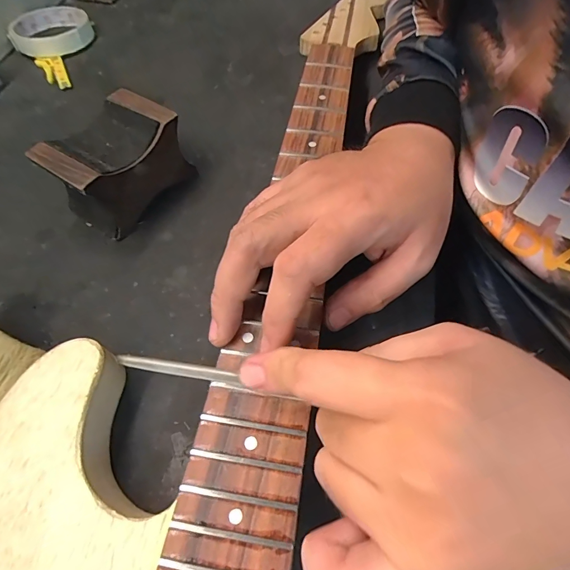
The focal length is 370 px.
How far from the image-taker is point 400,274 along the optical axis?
21.0 cm

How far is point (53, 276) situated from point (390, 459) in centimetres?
27.1

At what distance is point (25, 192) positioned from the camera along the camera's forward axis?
32.9 cm

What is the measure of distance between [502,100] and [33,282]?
13.20 inches

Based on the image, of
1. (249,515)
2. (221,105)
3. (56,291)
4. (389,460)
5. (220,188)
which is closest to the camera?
(389,460)

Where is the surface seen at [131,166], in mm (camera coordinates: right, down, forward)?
(-111, -86, 270)

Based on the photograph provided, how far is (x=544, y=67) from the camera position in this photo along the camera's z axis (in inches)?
7.13

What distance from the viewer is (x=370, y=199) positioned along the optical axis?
0.194 m

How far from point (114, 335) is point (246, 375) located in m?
0.129

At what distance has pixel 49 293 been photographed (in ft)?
0.901

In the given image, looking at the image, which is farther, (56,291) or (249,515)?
(56,291)

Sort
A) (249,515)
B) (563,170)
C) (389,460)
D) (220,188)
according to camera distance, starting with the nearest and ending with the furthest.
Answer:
(389,460)
(249,515)
(563,170)
(220,188)

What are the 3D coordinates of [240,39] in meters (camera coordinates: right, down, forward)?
(-0.053, -0.295, 0.445)

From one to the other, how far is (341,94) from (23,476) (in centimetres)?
34.2

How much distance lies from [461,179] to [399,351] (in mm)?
153

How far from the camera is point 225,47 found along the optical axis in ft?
1.424

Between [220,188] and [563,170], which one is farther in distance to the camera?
[220,188]

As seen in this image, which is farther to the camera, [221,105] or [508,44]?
[221,105]

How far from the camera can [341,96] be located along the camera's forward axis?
1.047ft

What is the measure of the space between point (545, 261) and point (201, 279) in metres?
0.226

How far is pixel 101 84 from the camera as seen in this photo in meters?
0.404

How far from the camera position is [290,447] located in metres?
0.178

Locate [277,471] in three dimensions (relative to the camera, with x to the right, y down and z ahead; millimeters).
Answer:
(-3, 87, 173)
